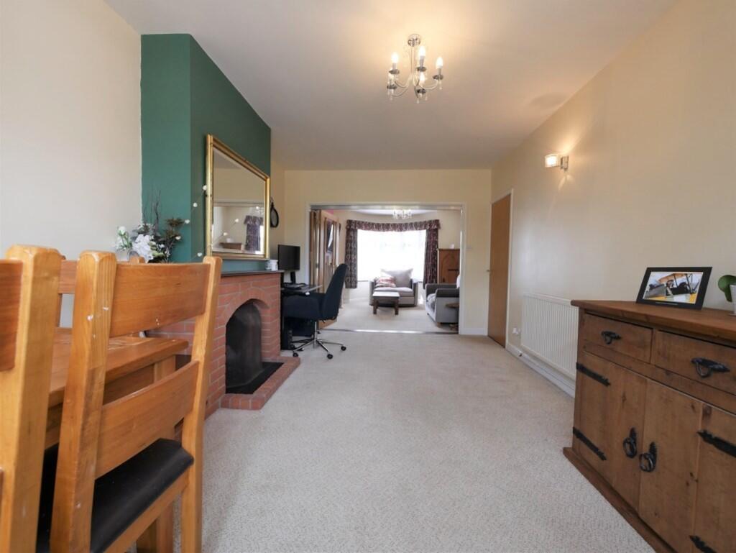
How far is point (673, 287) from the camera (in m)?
1.482
